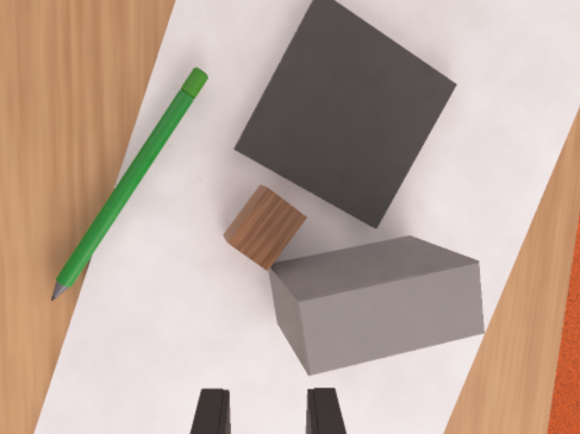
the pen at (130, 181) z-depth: 26 centimeters.
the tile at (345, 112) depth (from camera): 28 centimeters.
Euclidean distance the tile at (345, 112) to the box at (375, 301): 11 centimeters.
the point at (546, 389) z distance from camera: 35 centimeters.
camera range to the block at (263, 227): 26 centimeters.
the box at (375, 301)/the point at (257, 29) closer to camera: The box at (375, 301).
